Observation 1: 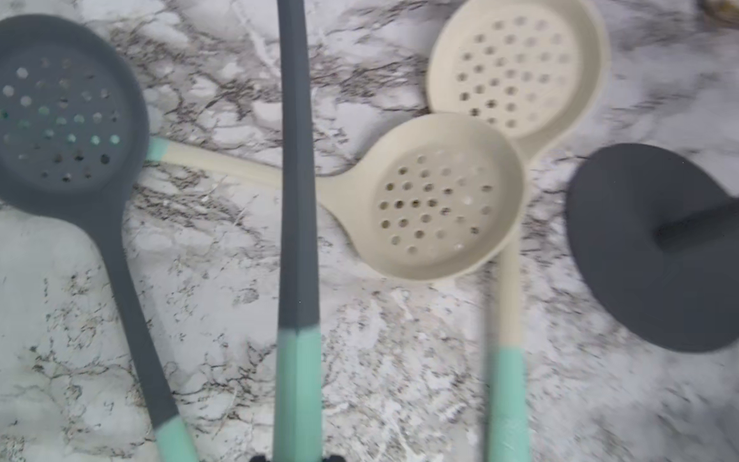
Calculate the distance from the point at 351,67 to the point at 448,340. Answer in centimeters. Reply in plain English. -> 18.3 cm or so.
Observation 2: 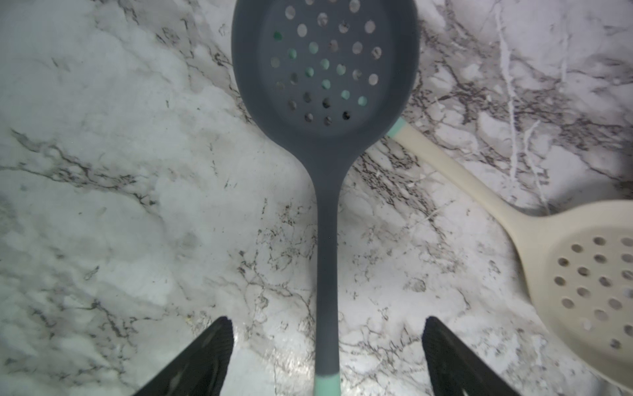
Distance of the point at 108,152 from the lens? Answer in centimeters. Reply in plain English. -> 13.8 cm from the camera.
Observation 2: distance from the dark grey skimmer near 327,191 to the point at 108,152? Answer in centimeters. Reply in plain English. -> About 13.9 cm, straight-line.
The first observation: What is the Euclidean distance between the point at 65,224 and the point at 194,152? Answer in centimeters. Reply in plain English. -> I'd say 8.4 cm.
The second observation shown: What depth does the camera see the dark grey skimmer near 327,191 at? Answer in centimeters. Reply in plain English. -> Somewhere near 13.7 cm.
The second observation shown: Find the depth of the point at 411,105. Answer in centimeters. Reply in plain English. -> About 15.5 cm.
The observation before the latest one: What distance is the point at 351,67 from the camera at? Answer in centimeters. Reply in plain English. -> It's about 30.7 cm away.
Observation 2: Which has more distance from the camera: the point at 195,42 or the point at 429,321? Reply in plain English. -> I'd go with the point at 195,42.
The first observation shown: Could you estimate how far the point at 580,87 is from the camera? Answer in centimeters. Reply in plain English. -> The camera is 31.1 cm from the point at 580,87.
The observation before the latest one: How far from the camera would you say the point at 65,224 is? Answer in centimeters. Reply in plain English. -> Its depth is about 21.7 cm.
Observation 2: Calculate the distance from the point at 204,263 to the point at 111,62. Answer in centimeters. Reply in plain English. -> approx 13.4 cm
